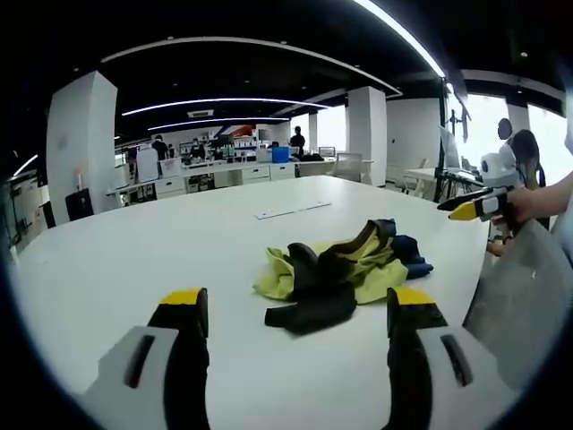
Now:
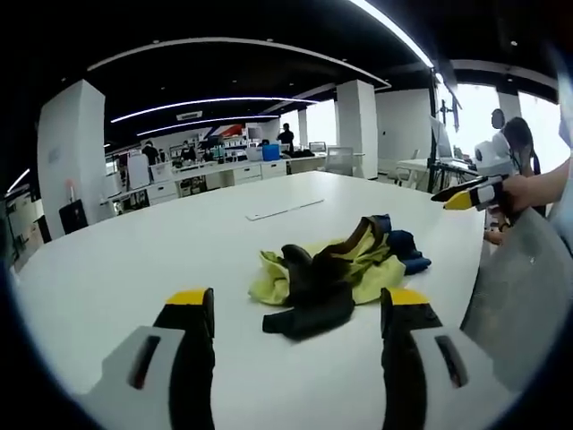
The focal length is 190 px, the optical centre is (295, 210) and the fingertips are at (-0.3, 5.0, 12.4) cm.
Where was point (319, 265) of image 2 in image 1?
[323, 264]
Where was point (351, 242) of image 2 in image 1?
[356, 243]
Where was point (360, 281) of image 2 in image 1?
[363, 282]
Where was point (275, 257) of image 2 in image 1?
[281, 254]
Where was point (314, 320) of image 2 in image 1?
[317, 316]
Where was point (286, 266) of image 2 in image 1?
[292, 263]
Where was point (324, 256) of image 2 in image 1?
[329, 255]
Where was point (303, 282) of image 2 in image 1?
[307, 279]
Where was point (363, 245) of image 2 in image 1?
[368, 247]
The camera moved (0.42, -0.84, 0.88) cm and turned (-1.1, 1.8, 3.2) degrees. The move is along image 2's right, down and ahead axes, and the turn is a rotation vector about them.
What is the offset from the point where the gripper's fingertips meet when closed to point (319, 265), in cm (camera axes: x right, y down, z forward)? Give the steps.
In image 1: (323, 264)
Lens distortion: small
Without the rotation = (323, 264) rotated by (1.1, -1.8, -3.2) degrees = (320, 258)
Shift in y = 258 - 265 = -7 px, too small to triangulate
Depth ≈ 26.2 cm
Right of the camera ≈ 3.4 cm
Down from the camera ≈ 7.9 cm
From the fingertips = (right, down, depth) - fingertips = (3.4, 7.9, 26.2) - (-0.3, 5.0, 12.4) = (3.7, 2.9, 13.8) cm
Between the fingers? no
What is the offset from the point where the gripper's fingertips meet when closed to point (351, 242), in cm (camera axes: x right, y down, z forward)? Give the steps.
In image 1: (356, 243)
Lens distortion: small
Without the rotation = (356, 243) rotated by (1.1, -1.8, -3.2) degrees = (351, 236)
Shift in y = 236 - 242 = -6 px, too small to triangulate
Depth ≈ 28.6 cm
Right of the camera ≈ 8.9 cm
Down from the camera ≈ 4.9 cm
From the fingertips = (right, down, depth) - fingertips = (8.9, 4.9, 28.6) - (-0.3, 5.0, 12.4) = (9.2, -0.1, 16.2) cm
Between the fingers? no
